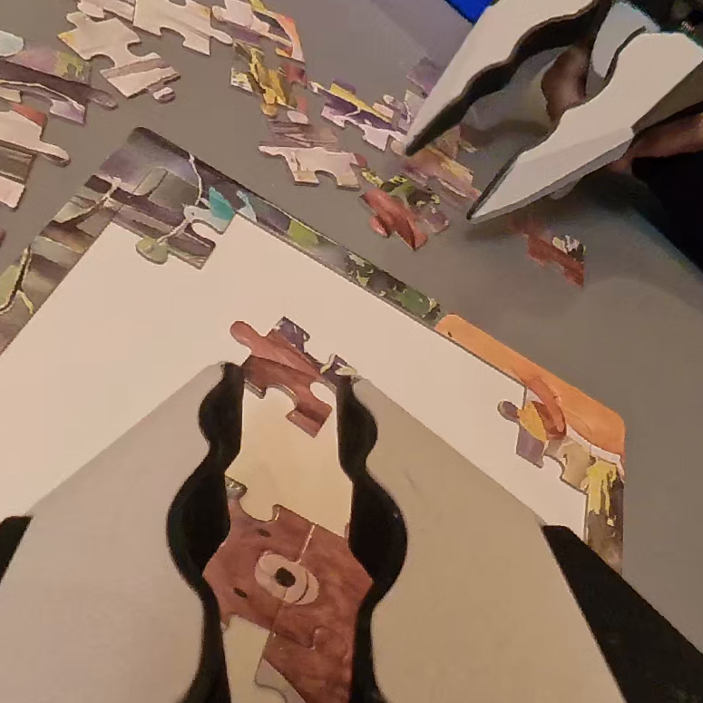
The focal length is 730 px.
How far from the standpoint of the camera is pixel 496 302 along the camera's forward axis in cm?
30.7

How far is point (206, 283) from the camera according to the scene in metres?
0.24

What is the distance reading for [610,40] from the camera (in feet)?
1.10

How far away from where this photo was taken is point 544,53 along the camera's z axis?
0.34 metres

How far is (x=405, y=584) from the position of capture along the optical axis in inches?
3.27
